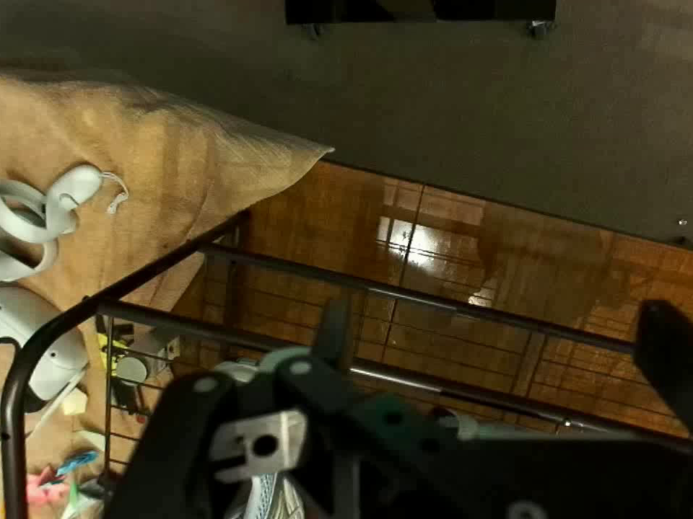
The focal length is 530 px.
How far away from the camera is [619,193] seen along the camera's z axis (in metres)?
1.261

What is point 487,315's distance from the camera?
0.570 meters

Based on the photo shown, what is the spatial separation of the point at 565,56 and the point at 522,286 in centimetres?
75.4

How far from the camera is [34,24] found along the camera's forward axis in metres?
1.446

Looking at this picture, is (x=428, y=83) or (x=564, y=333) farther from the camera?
(x=428, y=83)

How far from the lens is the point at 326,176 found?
736mm

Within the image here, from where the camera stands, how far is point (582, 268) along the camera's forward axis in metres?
0.695

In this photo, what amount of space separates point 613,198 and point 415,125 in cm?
52.6

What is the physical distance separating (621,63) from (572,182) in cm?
28.9

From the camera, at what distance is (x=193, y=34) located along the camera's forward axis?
4.501 feet

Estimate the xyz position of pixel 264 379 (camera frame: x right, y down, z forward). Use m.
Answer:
(-0.018, 0.027, 0.120)

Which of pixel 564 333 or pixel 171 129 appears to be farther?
pixel 171 129

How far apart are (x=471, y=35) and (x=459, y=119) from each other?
193 mm

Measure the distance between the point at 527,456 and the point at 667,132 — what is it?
1371 mm

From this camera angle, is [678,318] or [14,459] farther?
[14,459]

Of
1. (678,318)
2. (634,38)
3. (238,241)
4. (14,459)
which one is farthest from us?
(634,38)

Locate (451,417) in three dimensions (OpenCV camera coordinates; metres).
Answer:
(0.078, 0.118, 0.389)

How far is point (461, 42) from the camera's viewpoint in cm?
124.7

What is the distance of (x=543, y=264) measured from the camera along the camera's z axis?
2.314ft

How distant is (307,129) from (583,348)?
36.18 inches

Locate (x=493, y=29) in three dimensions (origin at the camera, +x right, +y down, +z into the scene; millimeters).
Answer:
(346, -543, 1223)

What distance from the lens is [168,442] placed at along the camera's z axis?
0.094 m

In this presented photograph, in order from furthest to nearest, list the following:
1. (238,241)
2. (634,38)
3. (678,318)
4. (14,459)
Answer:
(634,38), (238,241), (14,459), (678,318)
